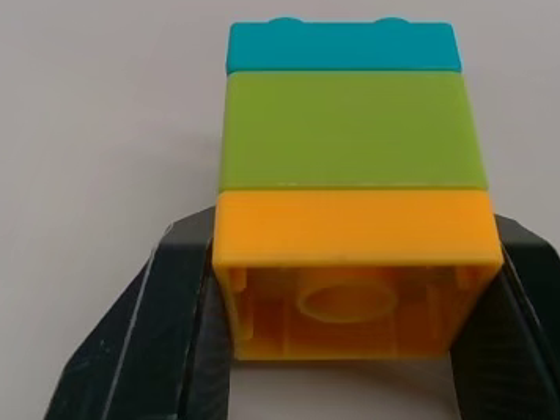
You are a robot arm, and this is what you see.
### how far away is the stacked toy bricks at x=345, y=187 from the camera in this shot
~3.0 in

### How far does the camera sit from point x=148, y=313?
~2.6 in

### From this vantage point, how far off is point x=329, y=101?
~3.3 in

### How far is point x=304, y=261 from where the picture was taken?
~2.7 in

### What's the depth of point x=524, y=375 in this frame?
~2.5 in

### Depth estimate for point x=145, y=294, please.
~2.7 in

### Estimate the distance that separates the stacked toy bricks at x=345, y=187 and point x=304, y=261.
~0.4 in

